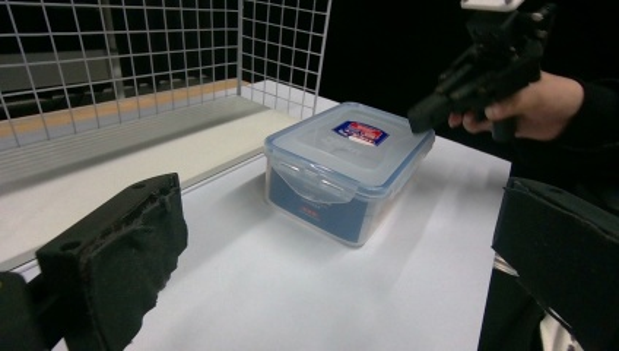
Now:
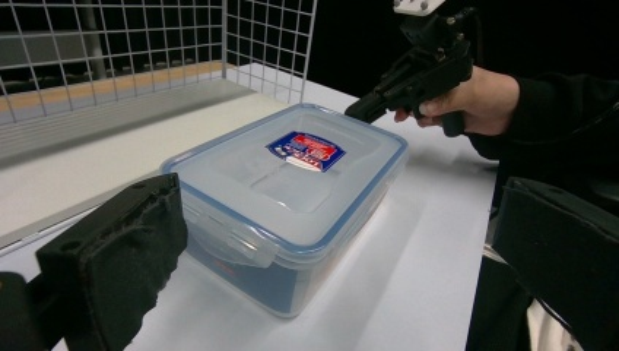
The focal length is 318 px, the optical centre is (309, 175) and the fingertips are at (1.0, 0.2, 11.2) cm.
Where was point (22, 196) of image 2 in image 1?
[57, 209]
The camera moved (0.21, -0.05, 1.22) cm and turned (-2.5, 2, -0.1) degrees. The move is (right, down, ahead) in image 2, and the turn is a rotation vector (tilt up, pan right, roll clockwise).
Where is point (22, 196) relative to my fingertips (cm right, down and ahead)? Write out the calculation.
Match in image 1: (57, 209)
Lens distortion: small
Without the rotation = (57, 209) rotated by (2.5, -2, 0.1) degrees = (39, 195)
Shift in x = 39 - 22 = 17 px
Pixels from centre = 39 - 309 = -270 px
Depth = (focal length × move right - pixels from centre × move ahead) / shift = (318 × 0.21 - (-270) × 1.22) / 17 = (66.78 - (-329.4)) / 17 = 396.18 / 17 = 23.3 cm
Right of the camera ≈ -21.3 cm
Down from the camera ≈ 1.5 cm
Offset = (right, down, depth) - fingertips = (-21.3, 1.5, 23.3) - (1.0, 0.2, 11.2) = (-22.3, 1.3, 12.1) cm
If I closed now, would that point be between the fingertips? no
